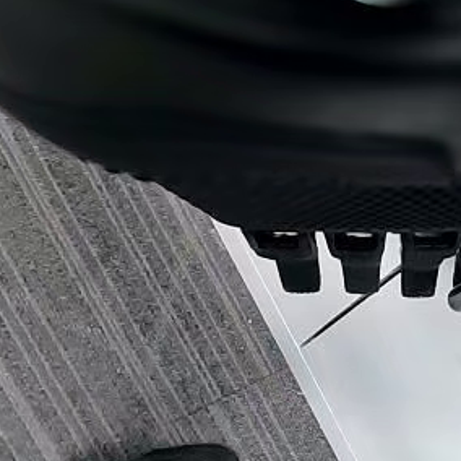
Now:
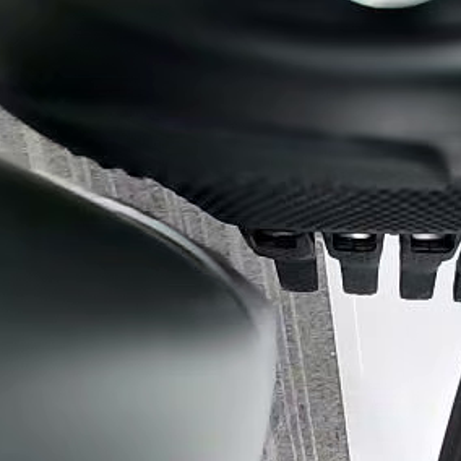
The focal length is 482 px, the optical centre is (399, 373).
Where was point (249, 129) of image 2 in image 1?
on the gripper
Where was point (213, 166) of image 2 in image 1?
on the gripper
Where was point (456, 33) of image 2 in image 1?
on the gripper
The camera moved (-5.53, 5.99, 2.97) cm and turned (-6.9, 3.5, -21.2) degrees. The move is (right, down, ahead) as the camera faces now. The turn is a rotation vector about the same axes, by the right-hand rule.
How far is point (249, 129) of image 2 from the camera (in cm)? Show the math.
In image 1: it moves with the camera, so can't triangulate
Depth by eye ≈ 4.9 cm
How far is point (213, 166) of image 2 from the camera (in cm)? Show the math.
In image 1: it moves with the camera, so can't triangulate
Depth by eye ≈ 6.0 cm
